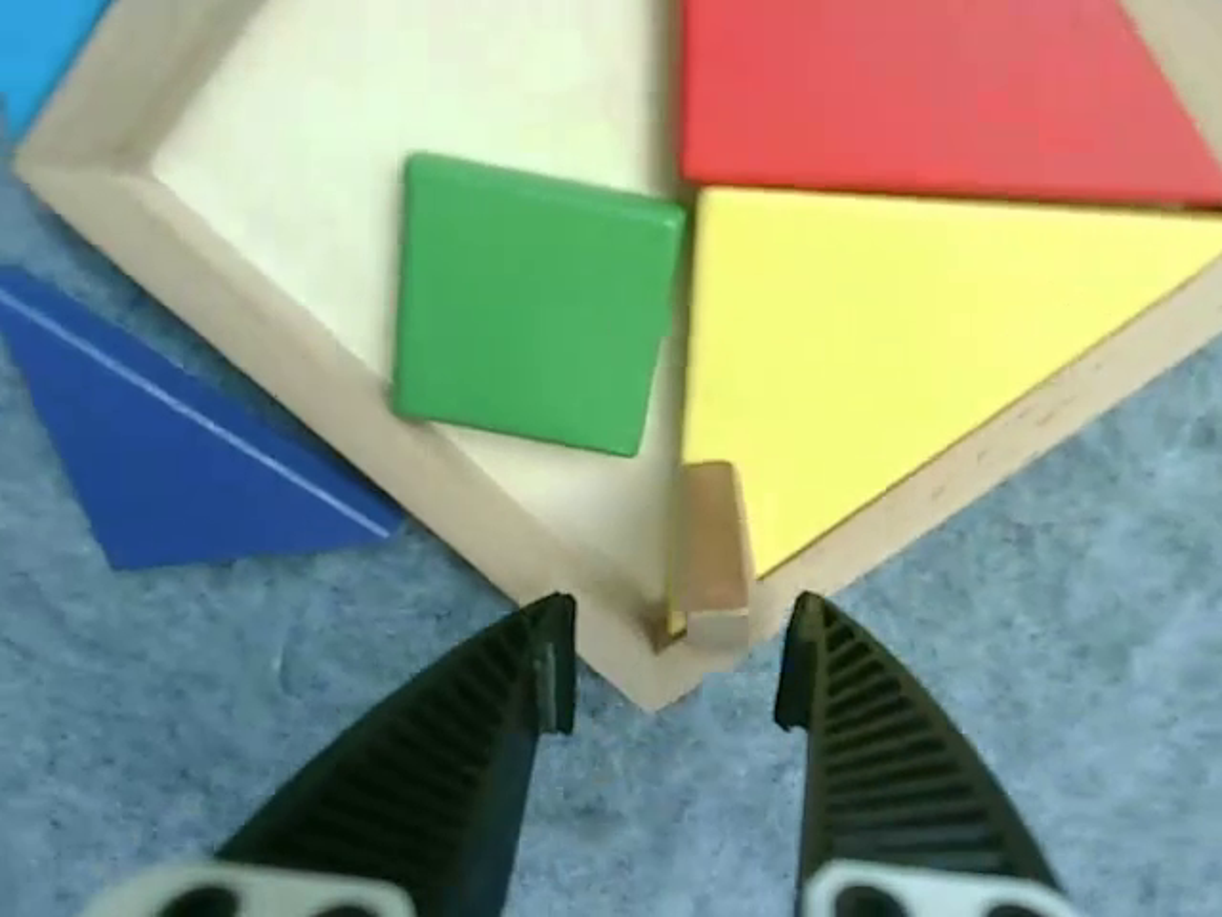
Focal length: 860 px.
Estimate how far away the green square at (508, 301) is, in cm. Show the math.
True span ≈ 3.5 cm
Edges: (401, 282), (667, 329)
Apparent span = √((667 - 401)² + (329 - 282)²) = 270 px
Depth = focal length × true span / apparent span = 860 × 3.5 / 270 = 11.1 cm
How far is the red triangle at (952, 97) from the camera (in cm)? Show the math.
True span ≈ 5.8 cm
Edges: (684, 91), (1179, 103)
Apparent span = √((1179 - 684)² + (103 - 91)²) = 495 px
Depth = focal length × true span / apparent span = 860 × 5.8 / 495 = 10.1 cm
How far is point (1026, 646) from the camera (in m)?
0.145
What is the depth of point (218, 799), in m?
0.168
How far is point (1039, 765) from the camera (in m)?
0.157
